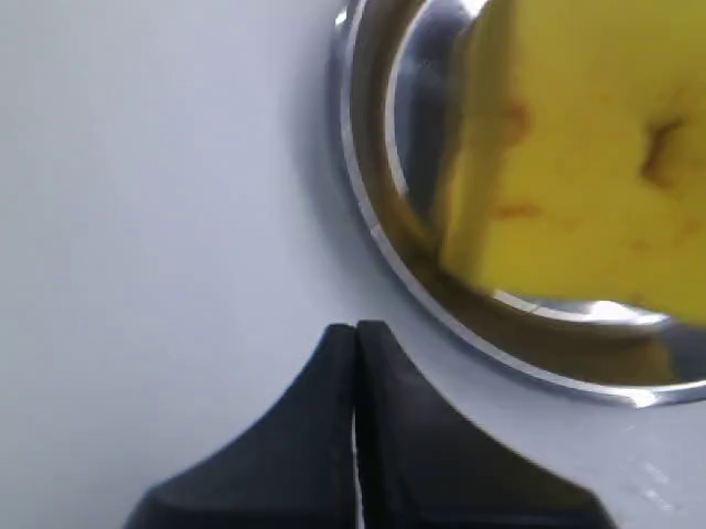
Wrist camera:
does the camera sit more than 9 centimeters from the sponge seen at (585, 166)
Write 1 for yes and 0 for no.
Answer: 1
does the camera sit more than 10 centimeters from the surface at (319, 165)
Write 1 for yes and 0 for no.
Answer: 1
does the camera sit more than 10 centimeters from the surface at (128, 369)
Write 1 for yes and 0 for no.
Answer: 1
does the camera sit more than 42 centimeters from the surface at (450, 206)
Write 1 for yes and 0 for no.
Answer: 0
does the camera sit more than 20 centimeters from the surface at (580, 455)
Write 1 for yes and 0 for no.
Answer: 1
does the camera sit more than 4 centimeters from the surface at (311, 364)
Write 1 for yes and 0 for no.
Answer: 1
